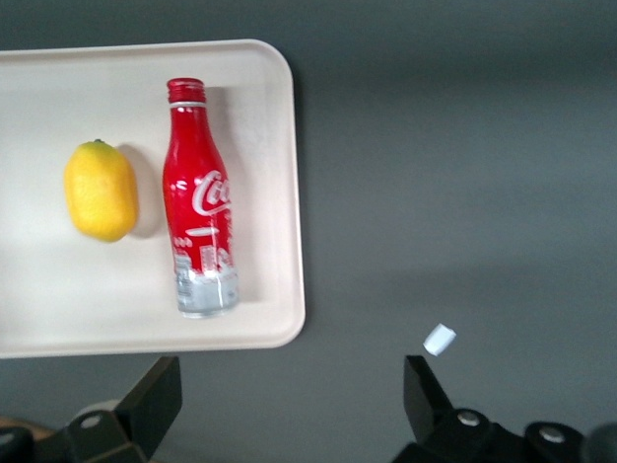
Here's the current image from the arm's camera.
Prompt: Ranking pixel (x=450, y=400) and pixel (x=516, y=109) by distance from the camera, which comes out farther? Answer in a sentence.
Response: Pixel (x=450, y=400), it's more distant.

Prompt: I want to know how far the bottle at pixel (x=199, y=224) is from the camera. Answer in cm. Tell me briefly.
Response: Roughly 28.9 cm from the viewpoint.

Prompt: Which is farther away in this picture, pixel (x=547, y=101) or pixel (x=538, y=441)? Answer in a sentence.
Response: My answer is pixel (x=547, y=101).

Prompt: Please tell me the depth of pixel (x=146, y=229) as seen from the camera. Answer in cm. Answer in a sentence.
Response: The depth is 34.8 cm.

Prompt: Give the depth of pixel (x=542, y=360) relative to the camera. Answer in cm. Answer in a sentence.
Response: It's 37.1 cm away.

Prompt: Say the depth of the lemon at pixel (x=100, y=189). Answer in cm. Answer in a sentence.
Response: I'd estimate 29.4 cm.

